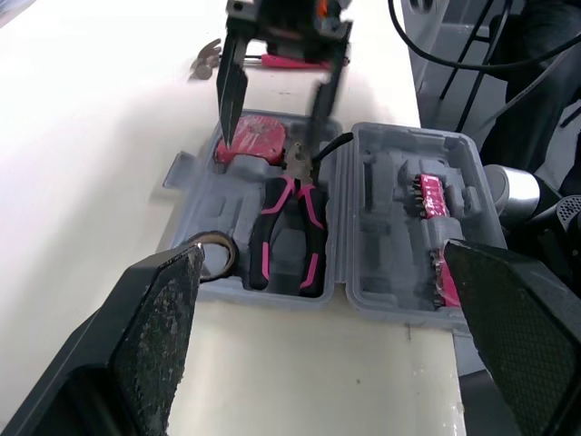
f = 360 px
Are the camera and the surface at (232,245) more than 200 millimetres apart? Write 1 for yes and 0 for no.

1

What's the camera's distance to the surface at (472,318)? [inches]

Approximately 3.5 inches.

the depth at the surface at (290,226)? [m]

Approximately 0.277 metres.

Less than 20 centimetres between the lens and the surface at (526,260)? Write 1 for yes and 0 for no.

1

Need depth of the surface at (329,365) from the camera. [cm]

Approximately 22.2 centimetres.

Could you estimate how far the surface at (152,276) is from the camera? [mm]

Approximately 72 millimetres.

